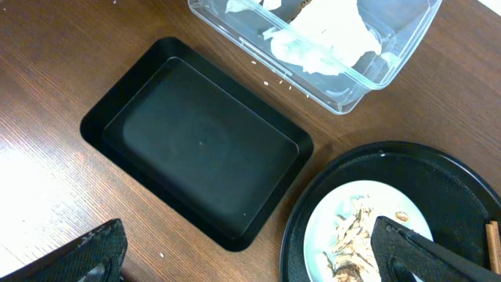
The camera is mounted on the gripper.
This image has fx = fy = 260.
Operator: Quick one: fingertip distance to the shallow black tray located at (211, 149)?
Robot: 0.286 meters
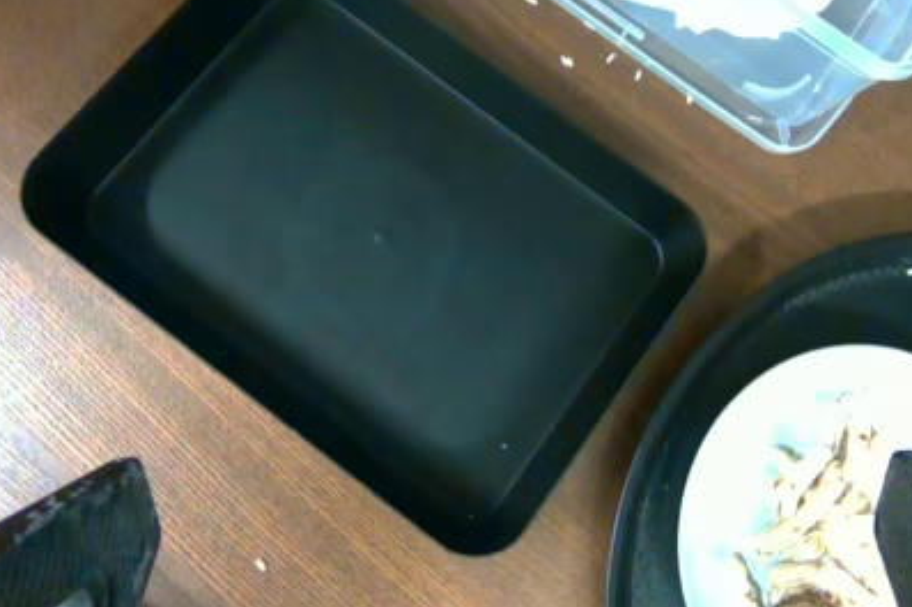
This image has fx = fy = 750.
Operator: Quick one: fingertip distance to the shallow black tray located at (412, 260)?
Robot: 0.285 meters
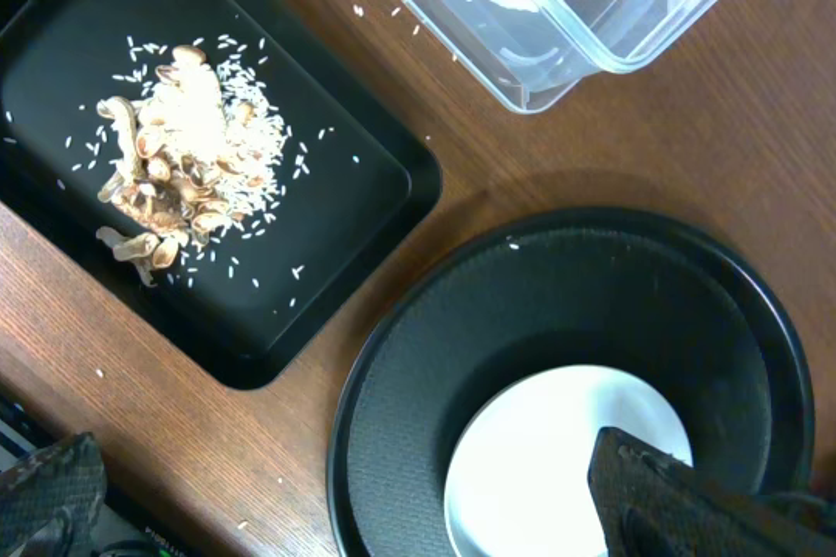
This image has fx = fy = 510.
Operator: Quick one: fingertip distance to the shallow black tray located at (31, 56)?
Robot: 0.333 meters
